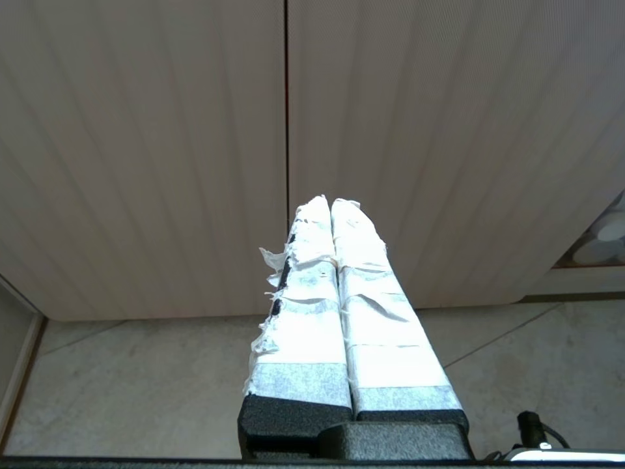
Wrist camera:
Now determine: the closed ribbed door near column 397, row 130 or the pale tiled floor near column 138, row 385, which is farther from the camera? the pale tiled floor
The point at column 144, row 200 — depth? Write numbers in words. four hundred eighty-eight millimetres
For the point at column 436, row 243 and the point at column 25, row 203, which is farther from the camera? the point at column 436, row 243
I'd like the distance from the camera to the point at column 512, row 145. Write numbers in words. four hundred sixty-six millimetres
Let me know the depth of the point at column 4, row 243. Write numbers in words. five hundred thirty-six millimetres
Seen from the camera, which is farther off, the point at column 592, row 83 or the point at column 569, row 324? the point at column 569, row 324
